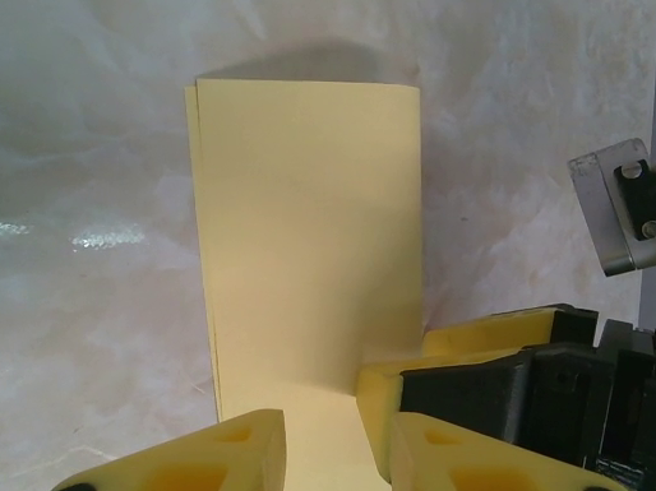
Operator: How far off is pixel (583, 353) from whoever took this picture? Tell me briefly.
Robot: Estimated at 4.9 inches.
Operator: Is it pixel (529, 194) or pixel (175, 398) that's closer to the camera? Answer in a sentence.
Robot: Pixel (175, 398) is closest.
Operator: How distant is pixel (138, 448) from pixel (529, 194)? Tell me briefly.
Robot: Roughly 10.3 inches.
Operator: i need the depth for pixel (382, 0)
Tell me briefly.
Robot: Looks like 8.2 inches.
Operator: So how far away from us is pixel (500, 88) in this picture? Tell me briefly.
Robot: Roughly 11.0 inches from the viewpoint.
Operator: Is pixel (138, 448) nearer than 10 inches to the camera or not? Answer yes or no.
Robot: Yes
